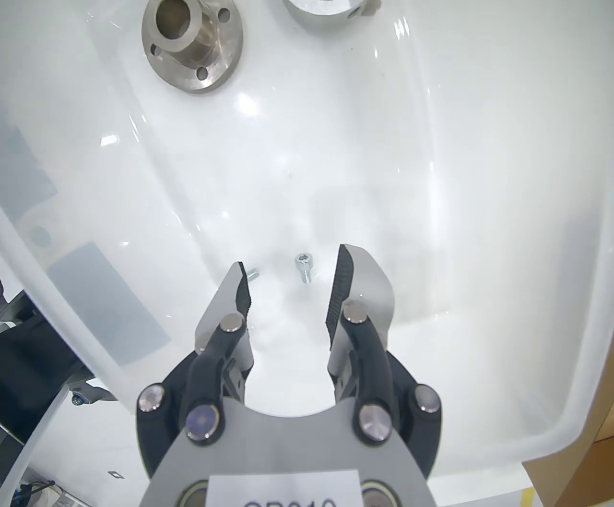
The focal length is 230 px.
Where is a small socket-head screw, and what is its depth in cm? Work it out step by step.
Pixel: (303, 267)
Opposite edges: (303, 253), (306, 283)
Apparent size = √((306 - 303)² + (283 - 253)²) = 30 px
True size ≈ 2.4 cm
Distance = focal length × true size / apparent size = 230 × 2.4 / 30 = 18.4 cm
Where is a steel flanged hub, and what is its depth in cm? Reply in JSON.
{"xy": [191, 44], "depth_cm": 10.9}
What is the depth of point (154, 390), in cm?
6.7
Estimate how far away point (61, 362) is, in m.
0.50
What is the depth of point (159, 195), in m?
0.17
